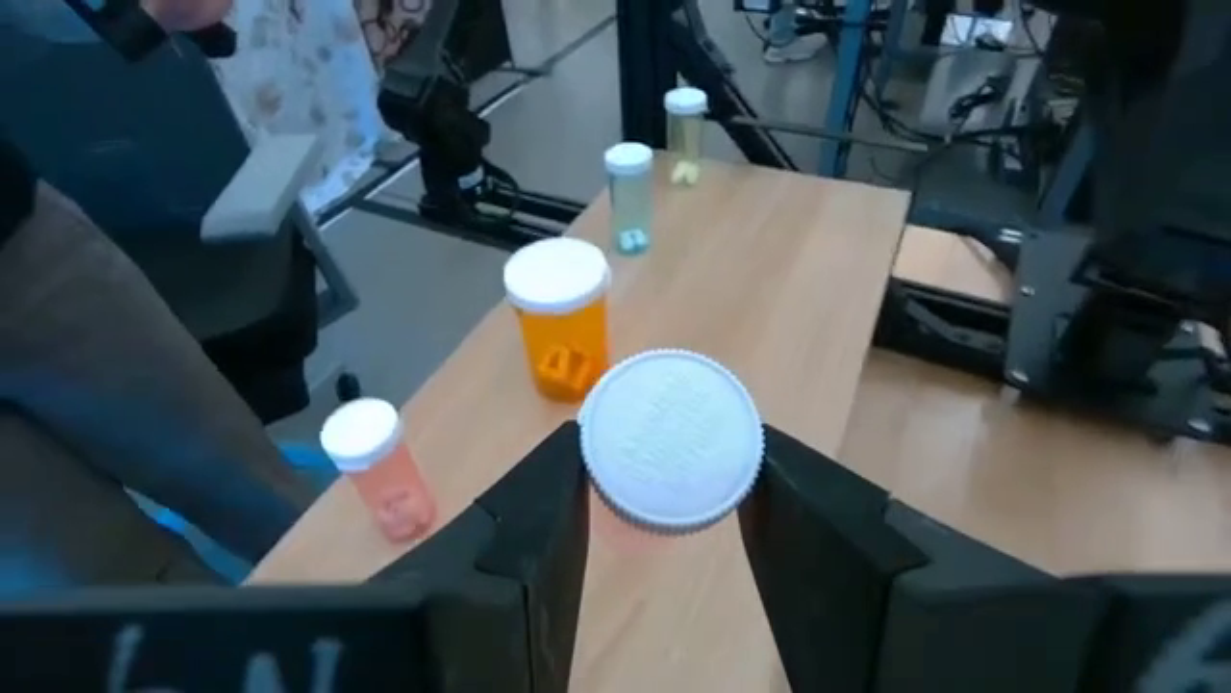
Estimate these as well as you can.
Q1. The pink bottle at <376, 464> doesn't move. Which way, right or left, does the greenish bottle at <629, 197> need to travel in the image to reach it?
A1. Left.

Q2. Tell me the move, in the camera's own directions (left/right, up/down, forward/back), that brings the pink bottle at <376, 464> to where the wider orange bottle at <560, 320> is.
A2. Right by 2.4 in, up by 2.1 in, forward by 1.8 in.

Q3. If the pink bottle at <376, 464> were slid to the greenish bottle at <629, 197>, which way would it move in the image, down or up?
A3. Up.

